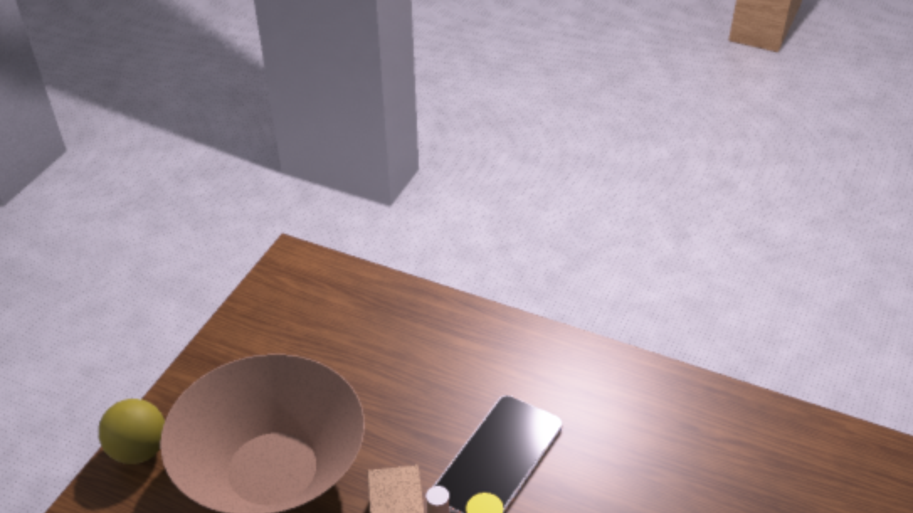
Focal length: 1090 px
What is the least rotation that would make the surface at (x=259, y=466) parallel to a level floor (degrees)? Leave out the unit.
0
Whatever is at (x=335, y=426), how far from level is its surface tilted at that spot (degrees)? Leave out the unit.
50
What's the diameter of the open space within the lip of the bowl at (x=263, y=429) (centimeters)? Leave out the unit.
20
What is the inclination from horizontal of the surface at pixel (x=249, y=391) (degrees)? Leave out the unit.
50
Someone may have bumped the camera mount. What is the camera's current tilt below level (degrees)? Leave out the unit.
43
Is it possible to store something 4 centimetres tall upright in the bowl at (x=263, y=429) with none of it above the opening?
yes
